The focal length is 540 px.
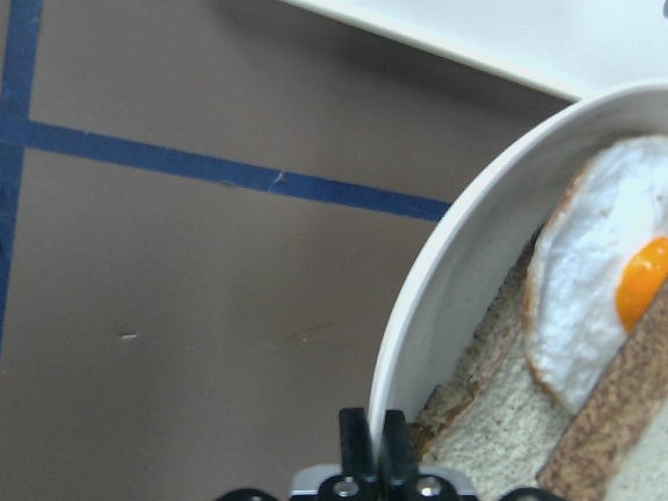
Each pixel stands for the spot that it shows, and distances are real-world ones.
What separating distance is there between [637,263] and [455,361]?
0.235ft

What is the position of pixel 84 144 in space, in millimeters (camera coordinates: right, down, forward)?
(-95, -41, 204)

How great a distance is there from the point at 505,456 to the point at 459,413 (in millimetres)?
23

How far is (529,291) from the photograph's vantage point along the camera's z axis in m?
0.189

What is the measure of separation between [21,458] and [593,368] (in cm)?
22.6

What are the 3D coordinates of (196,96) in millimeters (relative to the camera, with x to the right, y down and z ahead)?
(-54, -61, 212)

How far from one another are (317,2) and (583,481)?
19.4 centimetres

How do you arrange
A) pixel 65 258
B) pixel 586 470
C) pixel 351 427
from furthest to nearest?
pixel 65 258, pixel 586 470, pixel 351 427

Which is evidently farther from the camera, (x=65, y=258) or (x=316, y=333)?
(x=316, y=333)

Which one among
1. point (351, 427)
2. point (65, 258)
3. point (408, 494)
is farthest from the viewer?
point (65, 258)

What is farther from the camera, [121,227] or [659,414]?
[121,227]

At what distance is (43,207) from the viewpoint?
0.670 feet

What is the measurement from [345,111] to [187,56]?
2.66 inches

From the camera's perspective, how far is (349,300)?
249mm

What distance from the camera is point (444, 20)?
0.233 m

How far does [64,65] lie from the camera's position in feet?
0.646

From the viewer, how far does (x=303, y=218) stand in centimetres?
23.5

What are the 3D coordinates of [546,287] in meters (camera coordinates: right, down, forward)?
(0.075, 0.013, 0.190)

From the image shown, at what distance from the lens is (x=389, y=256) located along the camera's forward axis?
0.822 ft

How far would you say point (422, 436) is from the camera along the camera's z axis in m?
0.183

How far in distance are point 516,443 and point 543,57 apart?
0.172 meters

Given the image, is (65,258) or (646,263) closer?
(646,263)

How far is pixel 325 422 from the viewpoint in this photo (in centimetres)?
25.8
